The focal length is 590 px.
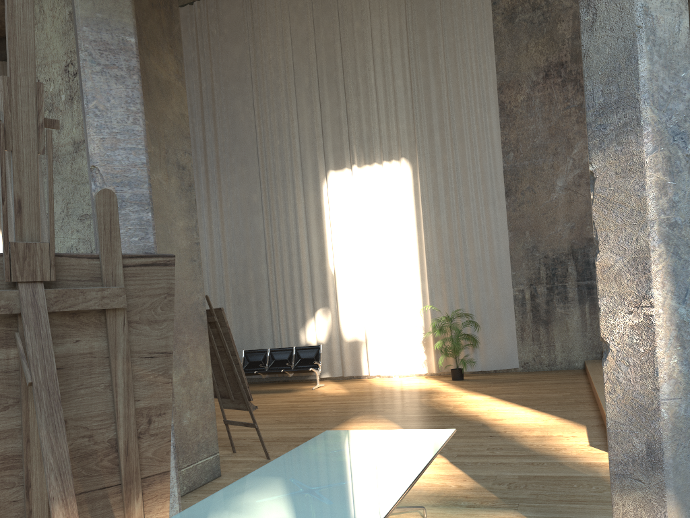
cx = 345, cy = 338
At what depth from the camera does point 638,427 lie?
8.58 feet

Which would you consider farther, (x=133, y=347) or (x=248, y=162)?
(x=248, y=162)

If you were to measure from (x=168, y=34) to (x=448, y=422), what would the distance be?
16.2ft

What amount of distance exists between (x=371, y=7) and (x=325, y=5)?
40.5 inches

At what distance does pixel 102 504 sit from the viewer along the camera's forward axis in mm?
1450

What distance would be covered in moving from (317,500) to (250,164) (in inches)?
456

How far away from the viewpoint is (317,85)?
12.5 m

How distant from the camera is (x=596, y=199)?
271 cm

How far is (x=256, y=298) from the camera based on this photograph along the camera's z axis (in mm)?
13290

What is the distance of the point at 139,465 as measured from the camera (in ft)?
4.85

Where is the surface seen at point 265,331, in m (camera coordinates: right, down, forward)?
(-1.78, -0.17, 13.23)

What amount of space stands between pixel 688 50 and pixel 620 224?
79cm

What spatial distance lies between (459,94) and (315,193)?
3505 mm

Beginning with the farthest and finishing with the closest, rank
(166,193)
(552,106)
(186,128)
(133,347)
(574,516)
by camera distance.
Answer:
(552,106) → (186,128) → (166,193) → (574,516) → (133,347)

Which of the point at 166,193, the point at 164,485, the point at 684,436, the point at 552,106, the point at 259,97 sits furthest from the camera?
the point at 259,97

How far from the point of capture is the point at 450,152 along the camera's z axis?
11.6 meters

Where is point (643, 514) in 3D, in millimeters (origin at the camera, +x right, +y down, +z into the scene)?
(1326, 778, 2633)

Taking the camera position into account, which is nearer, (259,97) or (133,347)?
(133,347)

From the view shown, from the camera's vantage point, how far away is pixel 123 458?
1445 mm

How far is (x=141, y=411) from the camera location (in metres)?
1.46

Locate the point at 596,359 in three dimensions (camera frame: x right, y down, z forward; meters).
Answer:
(4.71, 0.37, 11.09)

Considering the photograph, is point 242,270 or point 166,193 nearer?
point 166,193

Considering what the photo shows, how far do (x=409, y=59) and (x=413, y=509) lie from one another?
10399mm
